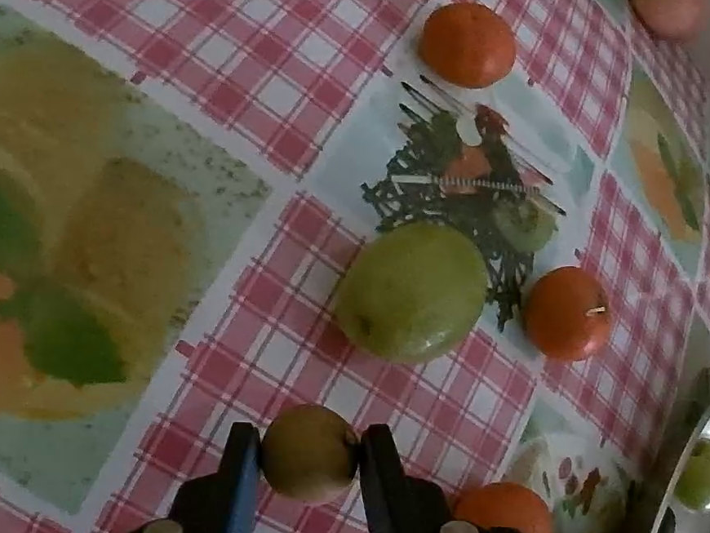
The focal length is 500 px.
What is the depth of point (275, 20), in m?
0.16
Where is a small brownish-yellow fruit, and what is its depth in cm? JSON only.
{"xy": [311, 446], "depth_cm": 10.7}
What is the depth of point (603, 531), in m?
0.20
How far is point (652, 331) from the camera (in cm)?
22.7
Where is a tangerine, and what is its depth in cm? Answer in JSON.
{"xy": [469, 45], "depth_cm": 15.8}
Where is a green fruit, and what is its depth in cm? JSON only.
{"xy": [410, 295], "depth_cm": 12.9}
